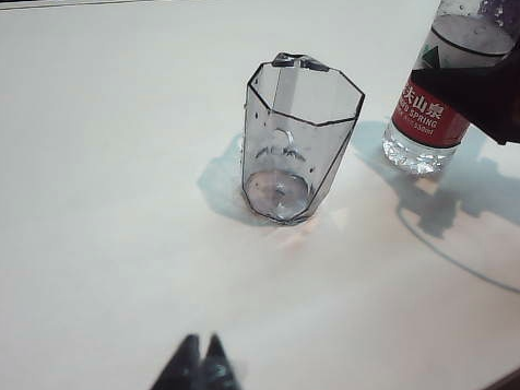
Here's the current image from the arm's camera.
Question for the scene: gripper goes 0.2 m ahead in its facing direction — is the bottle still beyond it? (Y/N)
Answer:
Y.
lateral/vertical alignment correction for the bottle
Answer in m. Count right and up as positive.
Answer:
(0.165, 0.008)
